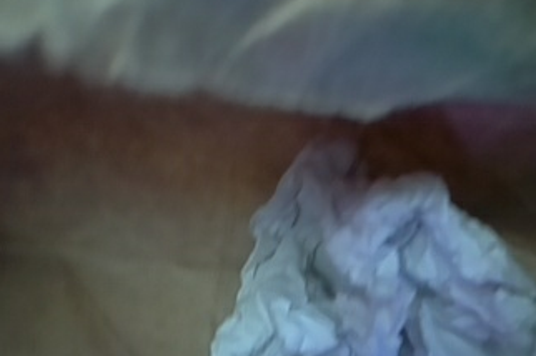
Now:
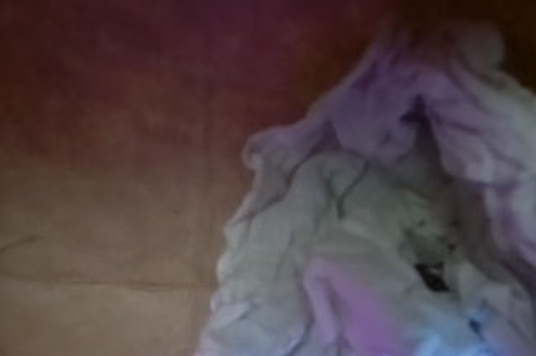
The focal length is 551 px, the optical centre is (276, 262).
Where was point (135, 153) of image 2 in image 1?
[185, 179]
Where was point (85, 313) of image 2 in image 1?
[147, 280]
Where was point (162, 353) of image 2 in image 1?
[195, 309]
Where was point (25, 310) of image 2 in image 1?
[109, 275]
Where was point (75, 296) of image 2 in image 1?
[141, 269]
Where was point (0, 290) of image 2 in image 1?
[93, 261]
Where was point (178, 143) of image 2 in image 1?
[214, 174]
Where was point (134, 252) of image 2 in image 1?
[180, 242]
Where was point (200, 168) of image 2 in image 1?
[227, 191]
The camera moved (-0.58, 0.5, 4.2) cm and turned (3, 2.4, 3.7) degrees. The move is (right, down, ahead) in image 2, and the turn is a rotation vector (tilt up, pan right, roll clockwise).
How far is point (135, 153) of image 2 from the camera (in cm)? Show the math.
Same point in image 1: (185, 179)
Lens distortion: small
Corrected for the turn = (185, 179) rotated by (-3, -2.4, -3.7) degrees = (158, 215)
Shift in y = 215 - 153 = 62 px
Pixels from centre = 215 - 262 = -47 px
Depth = (focal length * move down - pixels from centre * move ahead) / shift = (551 * 0.5 - (-47) * 4.2) / 62 = (275.5 - (-197.4)) / 62 = 472.9 / 62 = 7.6 cm
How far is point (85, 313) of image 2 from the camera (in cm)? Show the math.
Same point in image 1: (147, 280)
Lens distortion: small
Corrected for the turn = (147, 280) rotated by (-3, -2.4, -3.7) degrees = (124, 318)
Shift in x = 124 - 85 = 39 px
Pixels from centre = 124 - 276 = -152 px
Depth = (focal length * move right - pixels from centre * move ahead) / shift = (551 * (-0.58) - (-152) * 4.2) / 39 = (-319.58 - (-638.4)) / 39 = 318.82 / 39 = 8.2 cm
